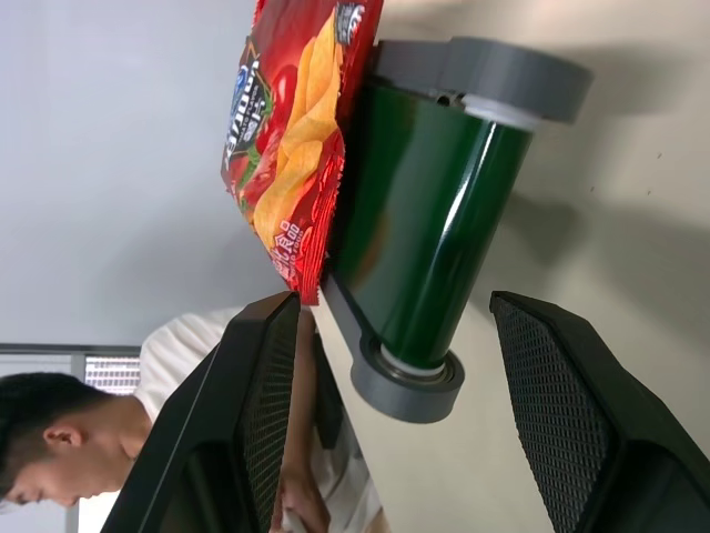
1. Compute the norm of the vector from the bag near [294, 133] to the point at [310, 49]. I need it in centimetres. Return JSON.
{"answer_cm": 3.4}
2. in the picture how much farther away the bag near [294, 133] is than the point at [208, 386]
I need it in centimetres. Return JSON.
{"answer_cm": 12.6}
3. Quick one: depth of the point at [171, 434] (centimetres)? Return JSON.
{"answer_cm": 6.1}
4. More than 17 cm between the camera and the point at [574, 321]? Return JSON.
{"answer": false}
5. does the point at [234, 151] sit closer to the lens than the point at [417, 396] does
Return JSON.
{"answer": false}
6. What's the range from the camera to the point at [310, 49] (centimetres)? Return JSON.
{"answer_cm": 17.7}
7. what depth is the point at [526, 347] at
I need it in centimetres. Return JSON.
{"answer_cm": 8.6}
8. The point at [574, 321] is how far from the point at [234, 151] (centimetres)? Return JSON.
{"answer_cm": 23.7}
